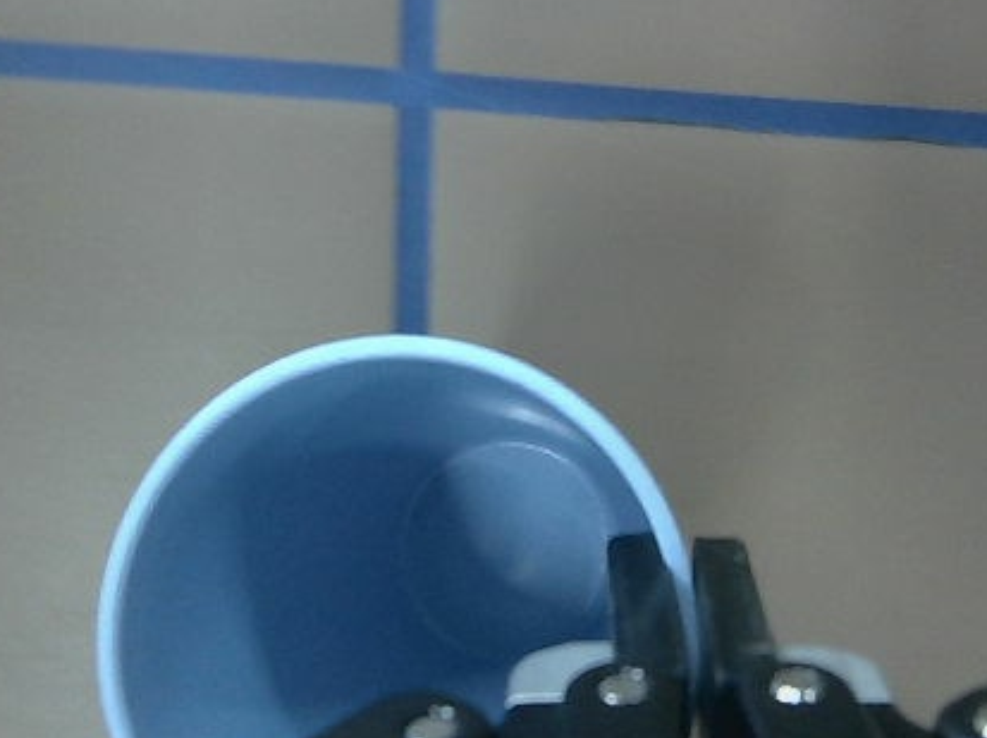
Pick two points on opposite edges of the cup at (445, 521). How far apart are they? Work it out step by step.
Physical size ~ 8.0 cm
Endpoints: (99, 625), (642, 462)
Size in pixels = sqrt((642 - 99)**2 + (625 - 462)**2) = 567 px
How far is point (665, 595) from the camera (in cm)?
14.1
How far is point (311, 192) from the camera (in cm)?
30.1
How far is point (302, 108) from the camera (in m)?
0.301
